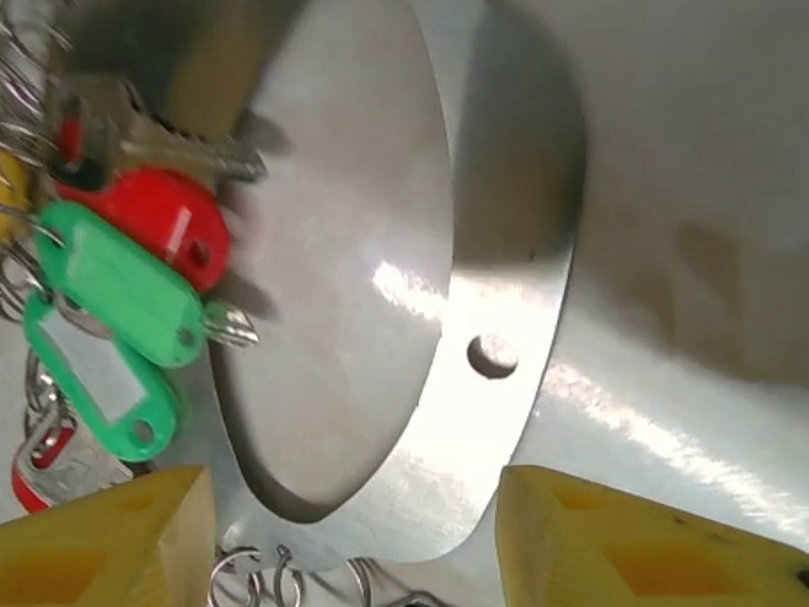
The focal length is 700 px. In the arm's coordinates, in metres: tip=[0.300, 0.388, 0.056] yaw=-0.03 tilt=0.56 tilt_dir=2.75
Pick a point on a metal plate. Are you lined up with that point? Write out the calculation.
Metal plate: pixel (408, 231)
Spot straight below the gripper: (469, 378)
Offset right in the image: about -0.013 m
Offset up in the image: about 0.026 m
Image right, in the arm's axes = (cos(yaw), sin(yaw)) = (cos(-0.03), sin(-0.03)) = (1.000, -0.030)
Image up, in the arm's axes = (-sin(yaw), cos(yaw)) = (0.030, 1.000)
Move = offset right * image right + offset up * image up = -0.013 * (1.000, -0.030) + 0.026 * (0.030, 1.000) = (-0.012, 0.026) m
New position = tip + move = (0.300, 0.388) + (-0.012, 0.026) = (0.288, 0.414) m
Length of the move = sqrt((-0.012)^2 + 0.026^2) = 0.029 m
Lined up (within 0.02 m)? 0.029 >= 0.02, so no
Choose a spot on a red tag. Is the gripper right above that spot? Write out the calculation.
Red tag: pixel (160, 208)
Spot straight below the gripper: (469, 378)
Offset right in the image: about -0.064 m
Offset up in the image: about 0.027 m
Image right, in the arm's axes = (cos(yaw), sin(yaw)) = (cos(-0.03), sin(-0.03)) = (1.000, -0.030)
Image up, in the arm's axes = (-sin(yaw), cos(yaw)) = (0.030, 1.000)
Move = offset right * image right + offset up * image up = -0.064 * (1.000, -0.030) + 0.027 * (0.030, 1.000) = (-0.063, 0.029) m
New position = tip + move = (0.300, 0.388) + (-0.063, 0.029) = (0.237, 0.417) m
Length of the move = sqrt((-0.063)^2 + 0.029^2) = 0.069 m
Lined up (within 0.02 m)? 0.069 >= 0.02, so no
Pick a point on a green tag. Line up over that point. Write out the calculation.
Green tag: pixel (151, 311)
Spot straight below the gripper: (469, 378)
Offset right in the image: about -0.066 m
Offset up in the image: about 0.005 m
Image right, in the arm's axes = (cos(yaw), sin(yaw)) = (cos(-0.03), sin(-0.03)) = (1.000, -0.030)
Image up, in the arm's axes = (-sin(yaw), cos(yaw)) = (0.030, 1.000)
Move = offset right * image right + offset up * image up = -0.066 * (1.000, -0.030) + 0.005 * (0.030, 1.000) = (-0.066, 0.007) m
New position = tip + move = (0.300, 0.388) + (-0.066, 0.007) = (0.234, 0.395) m
Length of the move = sqrt((-0.066)^2 + 0.007^2) = 0.066 m
Lined up before the move (within 0.02 m)? 0.066 >= 0.02, so no
